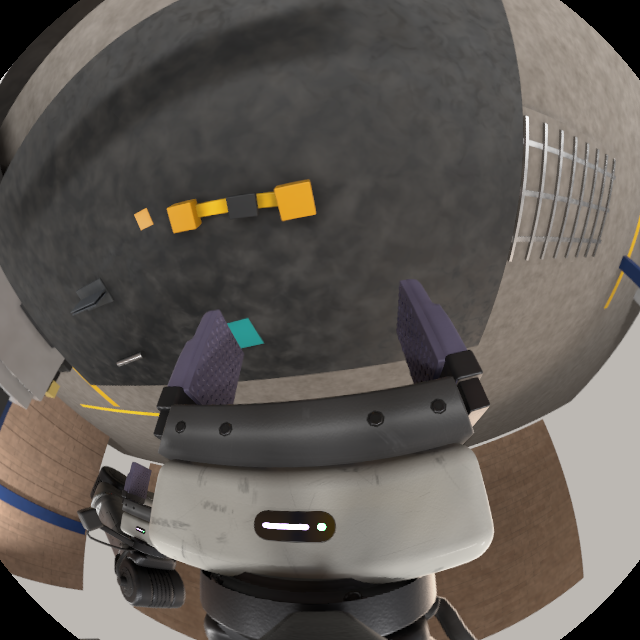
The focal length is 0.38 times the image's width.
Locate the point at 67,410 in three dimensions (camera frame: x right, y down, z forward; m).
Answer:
(-6.019, 2.157, 3.156)

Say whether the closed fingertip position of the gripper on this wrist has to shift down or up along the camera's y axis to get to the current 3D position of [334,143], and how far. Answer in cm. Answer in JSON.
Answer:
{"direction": "up", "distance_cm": 21.8}

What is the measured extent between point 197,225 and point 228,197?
2.48 inches

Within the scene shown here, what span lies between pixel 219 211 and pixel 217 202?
0.044 feet

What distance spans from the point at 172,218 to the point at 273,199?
14.5cm

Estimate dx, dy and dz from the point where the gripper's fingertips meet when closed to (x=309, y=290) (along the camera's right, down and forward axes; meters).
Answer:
(-0.013, -0.049, 0.259)

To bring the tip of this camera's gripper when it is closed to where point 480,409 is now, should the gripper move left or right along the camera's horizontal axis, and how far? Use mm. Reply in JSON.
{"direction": "right", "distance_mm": 54}

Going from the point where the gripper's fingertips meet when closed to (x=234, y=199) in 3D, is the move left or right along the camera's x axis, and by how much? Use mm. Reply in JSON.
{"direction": "left", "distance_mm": 104}

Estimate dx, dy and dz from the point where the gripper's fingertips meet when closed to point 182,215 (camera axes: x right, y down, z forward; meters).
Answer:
(-0.182, -0.143, 0.138)

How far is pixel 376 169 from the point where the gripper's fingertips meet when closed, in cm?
24.8

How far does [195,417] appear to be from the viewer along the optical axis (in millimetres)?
67

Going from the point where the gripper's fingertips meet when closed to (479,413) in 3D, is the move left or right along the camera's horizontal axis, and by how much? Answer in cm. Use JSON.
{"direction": "right", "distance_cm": 5.6}

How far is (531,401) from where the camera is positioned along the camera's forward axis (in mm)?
3249

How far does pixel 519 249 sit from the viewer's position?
1.235 meters

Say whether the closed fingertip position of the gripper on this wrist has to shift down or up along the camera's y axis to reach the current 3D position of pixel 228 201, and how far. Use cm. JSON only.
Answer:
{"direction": "up", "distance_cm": 15.3}

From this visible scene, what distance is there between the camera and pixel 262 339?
1.521 ft

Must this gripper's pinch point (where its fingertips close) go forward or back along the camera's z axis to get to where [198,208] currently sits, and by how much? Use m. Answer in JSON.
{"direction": "forward", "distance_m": 0.147}

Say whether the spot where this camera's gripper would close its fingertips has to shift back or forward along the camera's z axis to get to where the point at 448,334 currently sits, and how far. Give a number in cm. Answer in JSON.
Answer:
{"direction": "back", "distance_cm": 4.9}

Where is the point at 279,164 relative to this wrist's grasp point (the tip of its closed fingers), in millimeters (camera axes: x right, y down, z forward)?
(-47, -196, 126)

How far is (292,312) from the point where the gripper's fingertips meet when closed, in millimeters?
293
